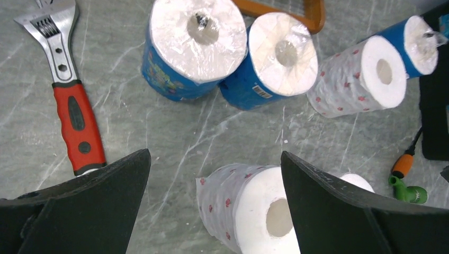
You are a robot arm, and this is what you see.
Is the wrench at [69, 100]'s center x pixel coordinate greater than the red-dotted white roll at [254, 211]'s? no
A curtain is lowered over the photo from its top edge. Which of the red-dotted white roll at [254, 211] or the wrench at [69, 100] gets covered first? the wrench
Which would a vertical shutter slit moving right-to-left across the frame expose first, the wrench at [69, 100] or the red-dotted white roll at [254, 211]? the red-dotted white roll
